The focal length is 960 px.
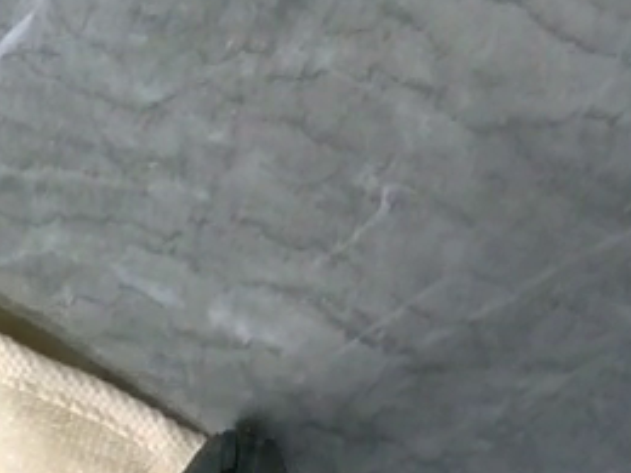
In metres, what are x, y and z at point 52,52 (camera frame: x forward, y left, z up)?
(0.120, 0.033, 0.023)

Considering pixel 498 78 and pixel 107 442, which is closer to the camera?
pixel 498 78

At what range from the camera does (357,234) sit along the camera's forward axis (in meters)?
0.124

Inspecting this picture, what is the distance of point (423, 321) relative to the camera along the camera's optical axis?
0.128 metres

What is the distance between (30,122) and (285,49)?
37mm

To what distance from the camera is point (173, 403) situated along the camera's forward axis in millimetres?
147

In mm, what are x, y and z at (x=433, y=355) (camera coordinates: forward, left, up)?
(131, -16, -16)

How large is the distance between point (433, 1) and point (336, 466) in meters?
0.073

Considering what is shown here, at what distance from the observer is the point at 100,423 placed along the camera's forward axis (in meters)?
0.150

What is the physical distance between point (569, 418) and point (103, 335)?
6.9 cm

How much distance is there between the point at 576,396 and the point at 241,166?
0.054m

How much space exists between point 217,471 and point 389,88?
0.053 metres

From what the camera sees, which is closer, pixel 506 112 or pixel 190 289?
pixel 506 112

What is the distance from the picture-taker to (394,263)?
0.409ft

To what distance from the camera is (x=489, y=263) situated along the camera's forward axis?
121mm

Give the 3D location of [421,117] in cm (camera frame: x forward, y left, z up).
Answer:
(11.3, -1.2, 1.4)

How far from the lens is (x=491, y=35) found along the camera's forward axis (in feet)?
0.350

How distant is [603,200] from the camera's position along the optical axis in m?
0.114

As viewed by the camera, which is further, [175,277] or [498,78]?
[175,277]

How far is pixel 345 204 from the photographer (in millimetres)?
122

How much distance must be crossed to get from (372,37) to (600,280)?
0.041m
